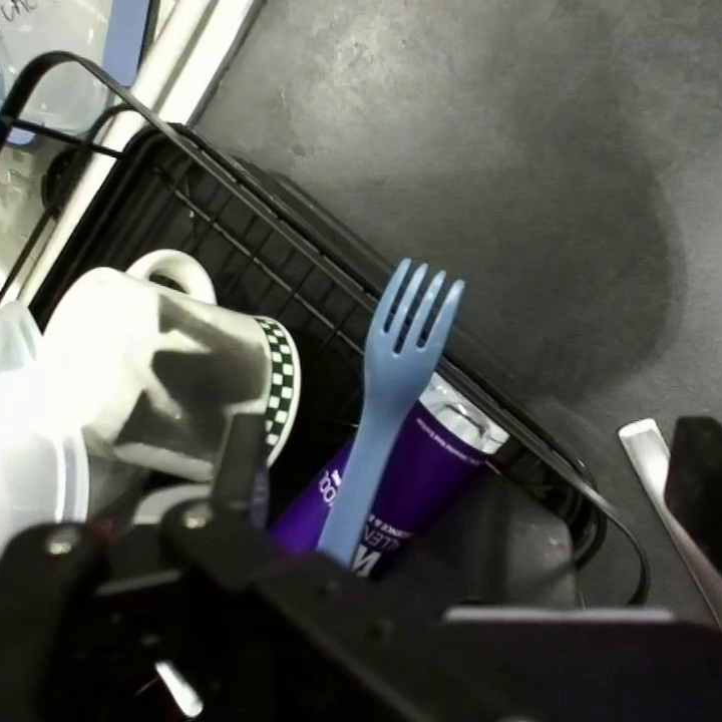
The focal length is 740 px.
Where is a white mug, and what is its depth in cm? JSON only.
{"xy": [166, 364], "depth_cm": 28.4}
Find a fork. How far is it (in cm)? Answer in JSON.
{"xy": [402, 349], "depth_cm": 27.2}
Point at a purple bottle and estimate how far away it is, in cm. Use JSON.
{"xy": [447, 442], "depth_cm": 29.0}
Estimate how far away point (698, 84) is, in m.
0.328
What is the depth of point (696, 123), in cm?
33.0
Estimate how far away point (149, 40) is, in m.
0.553
